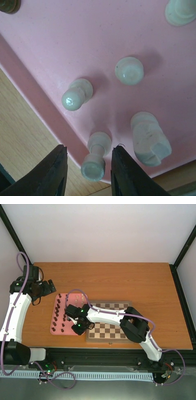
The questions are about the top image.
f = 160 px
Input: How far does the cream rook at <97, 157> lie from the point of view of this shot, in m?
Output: 0.086
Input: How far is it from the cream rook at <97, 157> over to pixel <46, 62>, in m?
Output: 0.068
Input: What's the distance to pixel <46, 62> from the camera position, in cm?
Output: 10.4
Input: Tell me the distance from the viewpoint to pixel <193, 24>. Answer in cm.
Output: 8.7
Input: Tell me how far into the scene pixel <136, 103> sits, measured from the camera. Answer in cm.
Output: 10.3
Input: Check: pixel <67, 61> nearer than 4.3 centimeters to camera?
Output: No.
